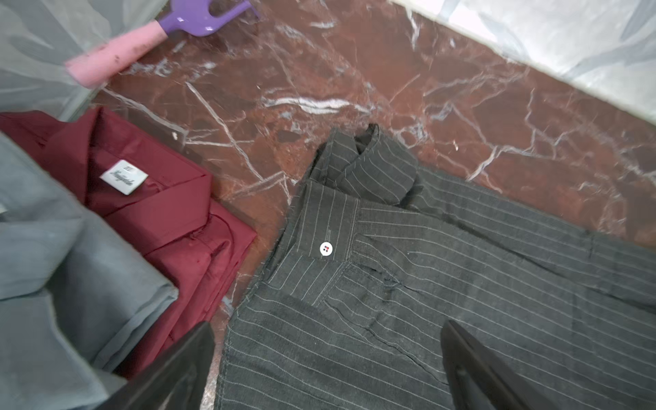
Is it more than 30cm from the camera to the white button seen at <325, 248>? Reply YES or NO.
NO
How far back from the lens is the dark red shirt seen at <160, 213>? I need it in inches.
around 8.3in
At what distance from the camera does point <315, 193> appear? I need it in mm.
around 215mm
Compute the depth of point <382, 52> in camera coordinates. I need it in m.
around 0.300m
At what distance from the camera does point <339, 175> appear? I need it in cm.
around 23.2cm
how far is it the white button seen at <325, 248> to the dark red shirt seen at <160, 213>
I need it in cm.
around 15.4cm
